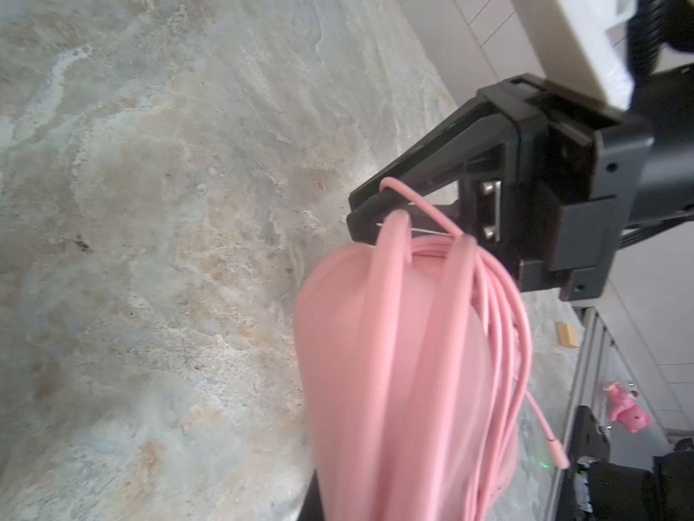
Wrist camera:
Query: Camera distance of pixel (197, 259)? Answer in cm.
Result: Estimated at 19 cm.
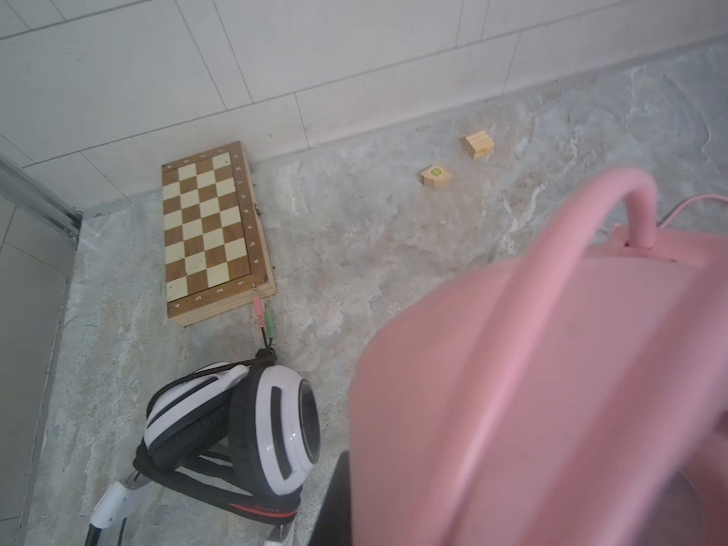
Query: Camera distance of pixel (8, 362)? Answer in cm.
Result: Estimated at 36 cm.
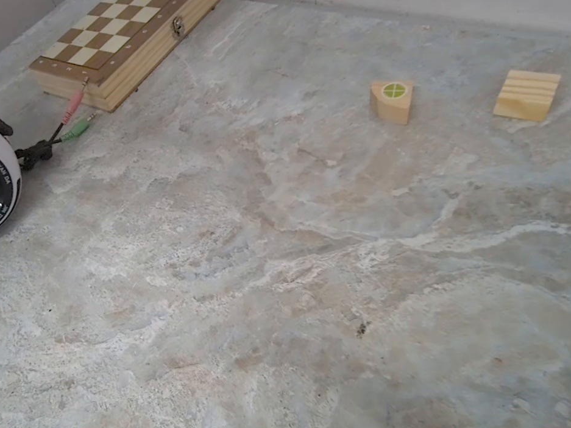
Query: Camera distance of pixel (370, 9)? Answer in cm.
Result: Estimated at 48 cm.
